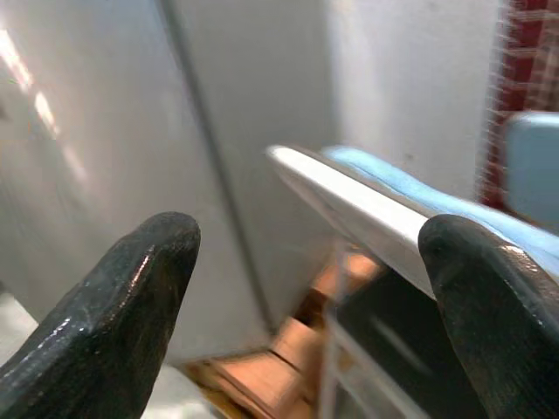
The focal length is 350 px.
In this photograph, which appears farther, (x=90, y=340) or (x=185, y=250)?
(x=185, y=250)

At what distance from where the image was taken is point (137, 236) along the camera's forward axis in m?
0.077

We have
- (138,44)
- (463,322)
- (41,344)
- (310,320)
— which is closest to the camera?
(41,344)

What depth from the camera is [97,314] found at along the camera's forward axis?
58 millimetres

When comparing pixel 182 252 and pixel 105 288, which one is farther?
pixel 182 252

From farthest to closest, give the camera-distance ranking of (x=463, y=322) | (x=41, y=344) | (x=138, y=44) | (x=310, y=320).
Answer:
1. (x=310, y=320)
2. (x=138, y=44)
3. (x=463, y=322)
4. (x=41, y=344)

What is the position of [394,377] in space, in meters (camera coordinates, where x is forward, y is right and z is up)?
(0.526, 0.178, -0.257)

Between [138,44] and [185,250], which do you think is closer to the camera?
[185,250]

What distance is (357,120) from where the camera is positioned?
34.97 inches

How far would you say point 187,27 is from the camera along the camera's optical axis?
1.377 ft

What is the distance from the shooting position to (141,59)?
391 millimetres

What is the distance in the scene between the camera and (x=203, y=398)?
997 millimetres

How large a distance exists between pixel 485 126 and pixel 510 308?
75.3cm

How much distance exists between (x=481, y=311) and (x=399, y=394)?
53.7cm

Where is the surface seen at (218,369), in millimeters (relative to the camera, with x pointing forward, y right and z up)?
(869, -144, -403)

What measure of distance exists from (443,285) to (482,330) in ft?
0.055

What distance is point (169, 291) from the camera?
0.078 meters

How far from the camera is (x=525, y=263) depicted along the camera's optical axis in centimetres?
6.9

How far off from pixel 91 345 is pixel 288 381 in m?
0.825

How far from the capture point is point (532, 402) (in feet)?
0.198

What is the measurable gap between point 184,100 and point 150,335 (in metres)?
0.411

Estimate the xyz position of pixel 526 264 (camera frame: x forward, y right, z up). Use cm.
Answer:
(6.8, 4.9, -1.1)
